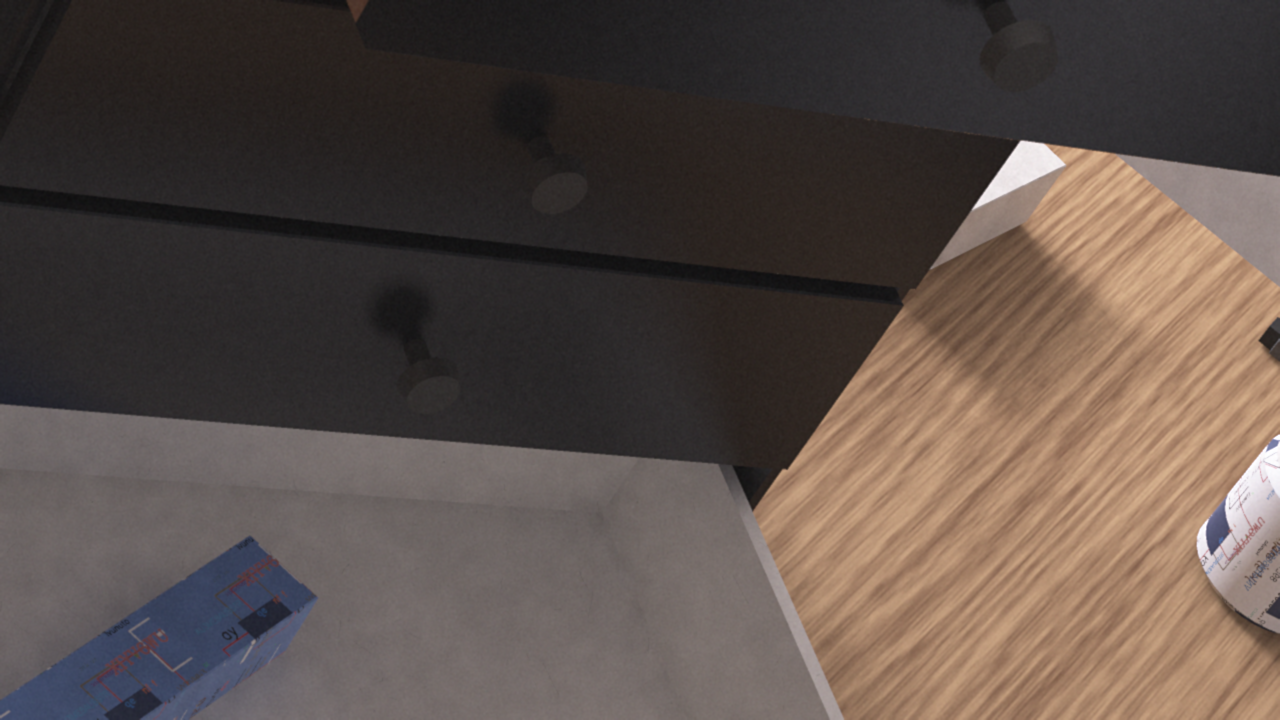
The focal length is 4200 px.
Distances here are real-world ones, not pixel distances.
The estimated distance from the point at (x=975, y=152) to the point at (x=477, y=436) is 25 centimeters.
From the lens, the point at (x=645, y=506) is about 203 centimeters away.
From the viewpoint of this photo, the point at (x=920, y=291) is 235 centimeters away.
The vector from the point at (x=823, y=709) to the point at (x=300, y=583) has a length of 24 centimeters.
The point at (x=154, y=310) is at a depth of 173 centimeters.
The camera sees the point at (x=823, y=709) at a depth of 190 centimeters.
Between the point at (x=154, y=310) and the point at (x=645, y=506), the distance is 38 centimeters.
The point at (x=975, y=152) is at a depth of 182 centimeters.
